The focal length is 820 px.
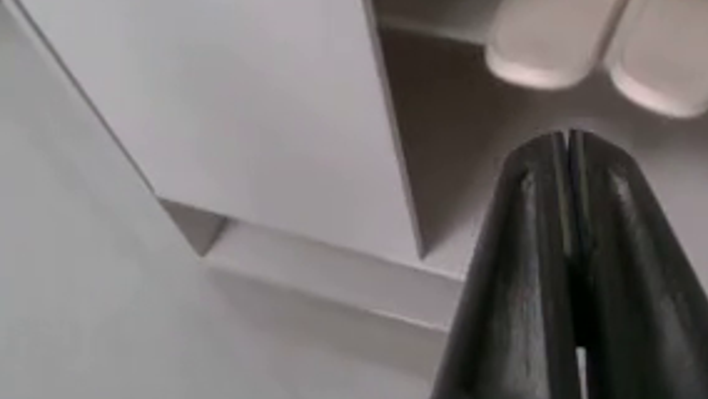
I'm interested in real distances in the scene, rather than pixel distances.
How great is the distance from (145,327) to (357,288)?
236 millimetres

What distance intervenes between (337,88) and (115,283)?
511 millimetres

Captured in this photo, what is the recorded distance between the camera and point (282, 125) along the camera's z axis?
2.040 ft

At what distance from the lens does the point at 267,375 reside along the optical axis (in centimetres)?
87.8

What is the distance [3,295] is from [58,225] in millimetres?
94

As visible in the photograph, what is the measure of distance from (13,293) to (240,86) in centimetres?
52.3

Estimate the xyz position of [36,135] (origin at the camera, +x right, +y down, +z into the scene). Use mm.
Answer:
(-379, -78, 1095)

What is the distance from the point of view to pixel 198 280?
95.1 centimetres

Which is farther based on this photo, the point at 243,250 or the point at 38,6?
the point at 243,250

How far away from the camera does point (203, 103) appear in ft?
2.079

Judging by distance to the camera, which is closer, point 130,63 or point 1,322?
point 130,63

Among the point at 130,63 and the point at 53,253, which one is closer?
the point at 130,63

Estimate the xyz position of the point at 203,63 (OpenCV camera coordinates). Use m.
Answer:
(-0.099, -0.092, 0.587)

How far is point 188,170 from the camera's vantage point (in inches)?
29.19

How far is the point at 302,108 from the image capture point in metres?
0.591

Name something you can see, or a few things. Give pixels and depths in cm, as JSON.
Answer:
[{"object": "white slippers", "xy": [694, 3], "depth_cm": 52.6}]

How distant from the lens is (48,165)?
1.070 metres

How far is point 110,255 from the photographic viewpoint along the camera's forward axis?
990 millimetres
